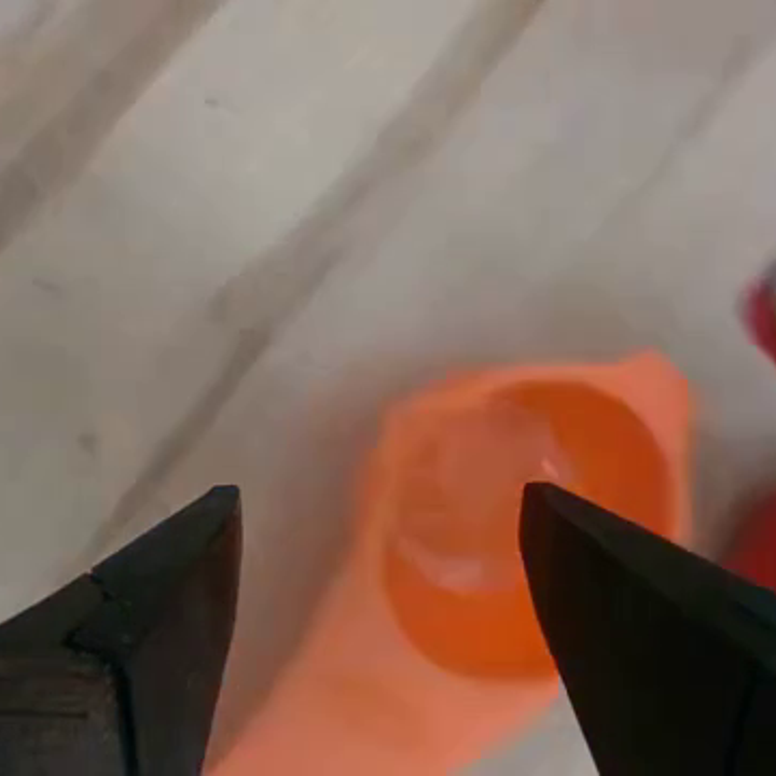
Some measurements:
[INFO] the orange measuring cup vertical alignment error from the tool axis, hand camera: down 3.2 centimeters
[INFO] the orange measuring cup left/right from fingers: right 0.8 centimeters
